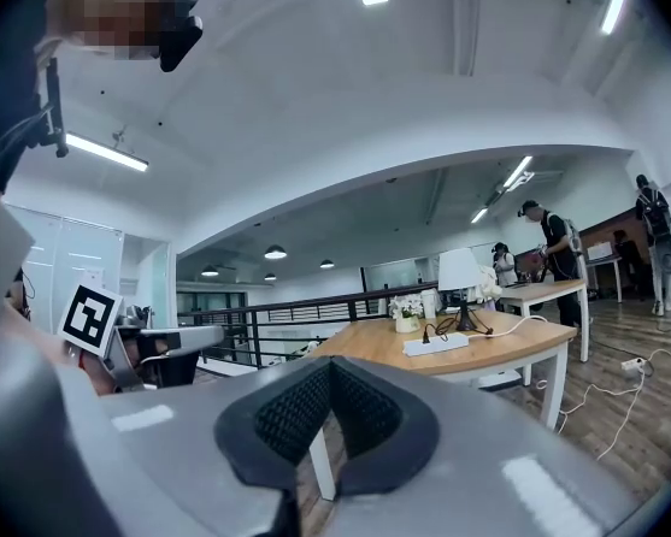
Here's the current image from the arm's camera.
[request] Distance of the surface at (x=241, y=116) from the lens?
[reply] roughly 1.98 m
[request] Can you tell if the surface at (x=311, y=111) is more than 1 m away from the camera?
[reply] yes
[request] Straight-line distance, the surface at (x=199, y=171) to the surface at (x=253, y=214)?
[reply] roughly 1.97 m
